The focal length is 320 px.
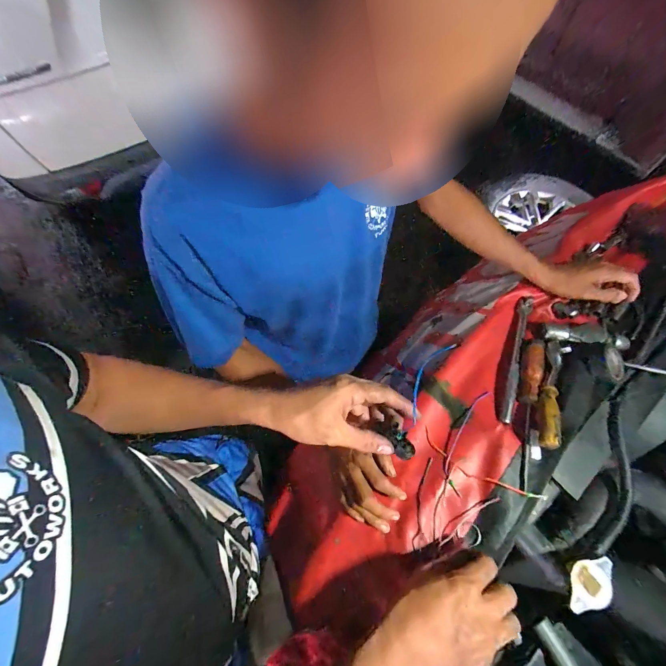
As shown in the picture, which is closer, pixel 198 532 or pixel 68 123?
pixel 198 532

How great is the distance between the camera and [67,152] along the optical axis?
1.026 meters

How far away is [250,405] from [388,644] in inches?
9.82

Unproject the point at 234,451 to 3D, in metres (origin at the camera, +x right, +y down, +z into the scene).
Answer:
(-0.157, 0.189, 0.508)

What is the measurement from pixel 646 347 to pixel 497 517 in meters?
0.343

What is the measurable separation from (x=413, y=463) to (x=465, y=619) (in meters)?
0.184

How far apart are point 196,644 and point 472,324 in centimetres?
54.2

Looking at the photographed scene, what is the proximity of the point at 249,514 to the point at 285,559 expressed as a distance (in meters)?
0.134

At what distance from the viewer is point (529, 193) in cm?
166.6

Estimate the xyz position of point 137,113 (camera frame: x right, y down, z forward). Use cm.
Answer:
(-59.0, -66.2, 96.3)

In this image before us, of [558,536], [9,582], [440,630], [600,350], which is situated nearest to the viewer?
[9,582]

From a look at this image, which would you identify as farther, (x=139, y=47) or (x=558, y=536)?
(x=139, y=47)

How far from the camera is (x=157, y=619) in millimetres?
238

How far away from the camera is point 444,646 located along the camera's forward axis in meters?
0.278

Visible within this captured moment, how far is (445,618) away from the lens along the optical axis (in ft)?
0.936

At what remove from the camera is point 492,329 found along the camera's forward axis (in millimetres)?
530

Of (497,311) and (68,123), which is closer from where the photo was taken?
(497,311)

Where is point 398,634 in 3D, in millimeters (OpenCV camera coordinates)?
(59, 271, 287)

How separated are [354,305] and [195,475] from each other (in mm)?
366

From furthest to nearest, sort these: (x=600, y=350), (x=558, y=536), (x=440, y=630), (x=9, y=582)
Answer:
(x=600, y=350)
(x=558, y=536)
(x=440, y=630)
(x=9, y=582)

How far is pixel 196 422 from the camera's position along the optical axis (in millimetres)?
373

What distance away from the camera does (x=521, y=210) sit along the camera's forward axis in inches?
68.06

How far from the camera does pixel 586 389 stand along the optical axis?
0.449m
